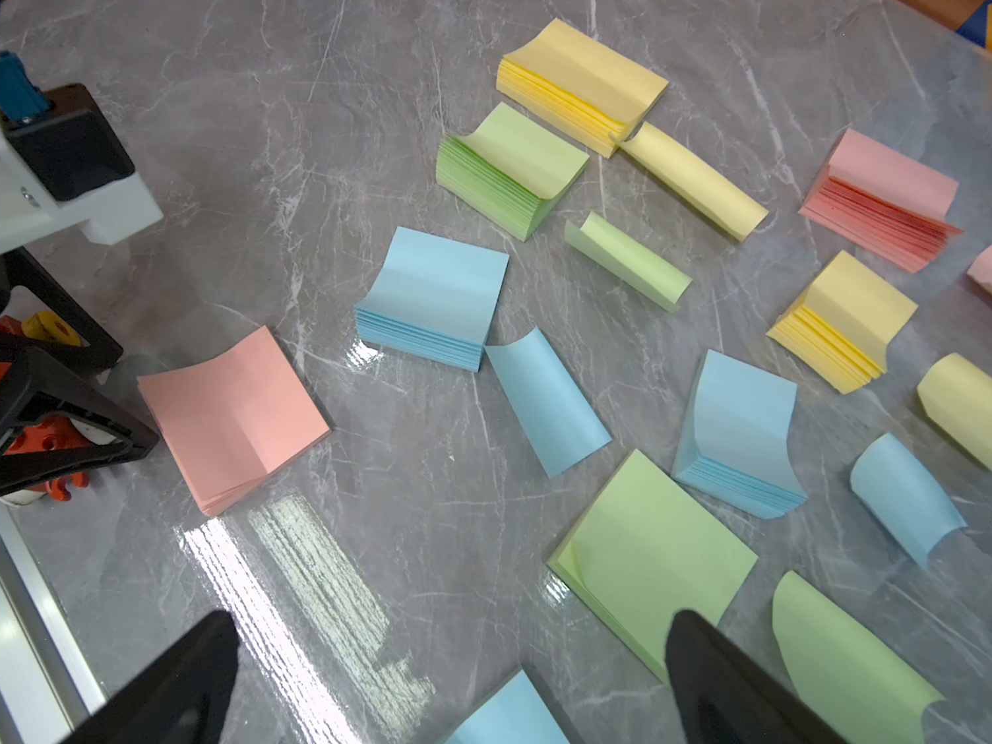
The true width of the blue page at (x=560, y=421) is 38 mm.
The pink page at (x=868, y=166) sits 303 mm from the camera.
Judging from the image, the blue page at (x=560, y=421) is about 76 mm long.
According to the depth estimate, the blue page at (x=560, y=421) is 255 mm from the camera.
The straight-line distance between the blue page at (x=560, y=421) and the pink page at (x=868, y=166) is 278 mm.
